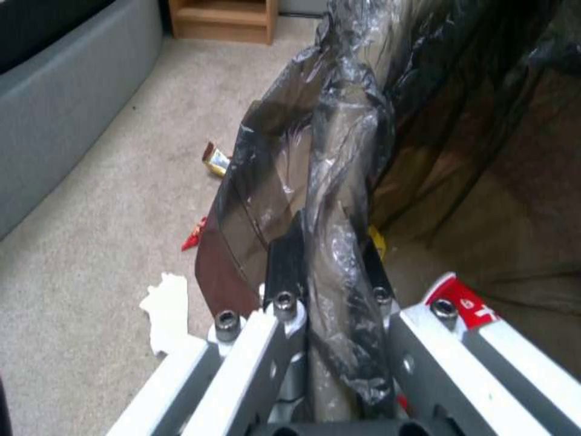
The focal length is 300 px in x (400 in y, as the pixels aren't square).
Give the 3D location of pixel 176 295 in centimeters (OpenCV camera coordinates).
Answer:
(-19.3, 9.7, 50.3)

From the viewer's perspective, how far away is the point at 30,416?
15.49 inches

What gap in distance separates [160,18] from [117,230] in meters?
0.756

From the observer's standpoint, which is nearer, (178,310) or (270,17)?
(178,310)

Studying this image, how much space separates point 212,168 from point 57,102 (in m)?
0.337

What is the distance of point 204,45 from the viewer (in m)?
1.168

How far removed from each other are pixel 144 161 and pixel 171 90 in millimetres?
303

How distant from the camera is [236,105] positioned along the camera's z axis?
0.914 m

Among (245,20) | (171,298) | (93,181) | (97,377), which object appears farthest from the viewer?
(245,20)

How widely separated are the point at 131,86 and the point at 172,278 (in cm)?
60.3

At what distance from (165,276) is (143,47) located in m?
0.701

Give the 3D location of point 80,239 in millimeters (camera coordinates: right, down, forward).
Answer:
(-400, 30, 562)

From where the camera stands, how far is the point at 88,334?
17.81 inches

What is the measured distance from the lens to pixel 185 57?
42.76 inches

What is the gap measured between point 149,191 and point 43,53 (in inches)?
11.50

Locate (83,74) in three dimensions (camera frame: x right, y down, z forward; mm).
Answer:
(-487, -255, 696)

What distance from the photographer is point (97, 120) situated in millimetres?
754

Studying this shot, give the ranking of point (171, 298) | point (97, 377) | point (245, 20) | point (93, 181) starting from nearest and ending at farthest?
point (97, 377) → point (171, 298) → point (93, 181) → point (245, 20)

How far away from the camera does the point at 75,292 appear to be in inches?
19.45

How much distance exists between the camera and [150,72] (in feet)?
3.307

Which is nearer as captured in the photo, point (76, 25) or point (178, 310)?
point (178, 310)

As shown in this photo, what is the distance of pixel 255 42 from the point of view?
47.99 inches

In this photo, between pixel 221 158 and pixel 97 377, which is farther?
pixel 221 158
